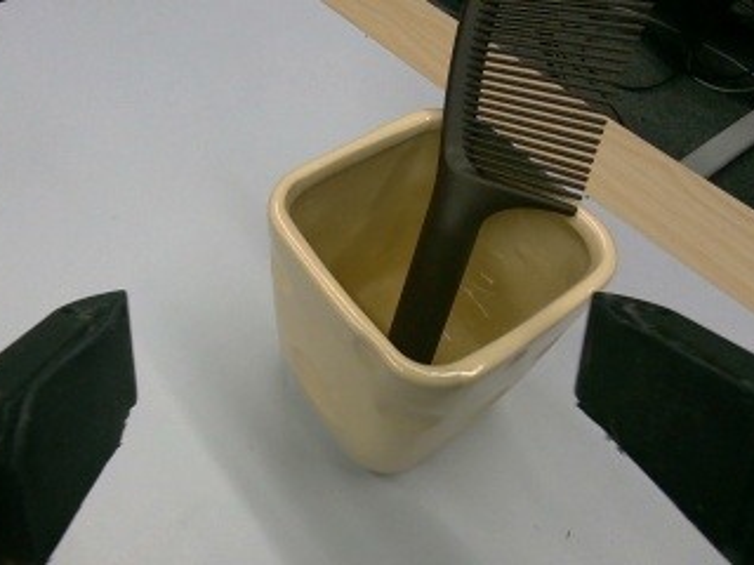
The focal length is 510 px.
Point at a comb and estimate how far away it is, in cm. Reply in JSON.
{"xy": [540, 52], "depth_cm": 15.0}
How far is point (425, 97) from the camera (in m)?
0.344
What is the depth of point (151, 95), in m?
0.343
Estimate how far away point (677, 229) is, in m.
0.309
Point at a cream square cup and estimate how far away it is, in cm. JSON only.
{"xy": [394, 406], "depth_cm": 13.9}
